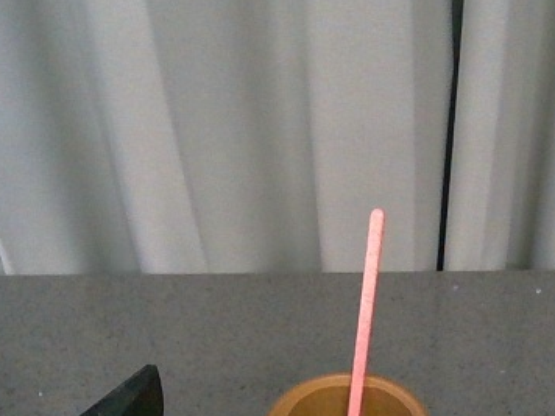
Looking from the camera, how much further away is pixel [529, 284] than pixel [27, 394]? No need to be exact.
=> about 0.08 metres
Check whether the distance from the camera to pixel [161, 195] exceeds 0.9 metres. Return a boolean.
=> false
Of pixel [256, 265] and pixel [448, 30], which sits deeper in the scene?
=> pixel [256, 265]
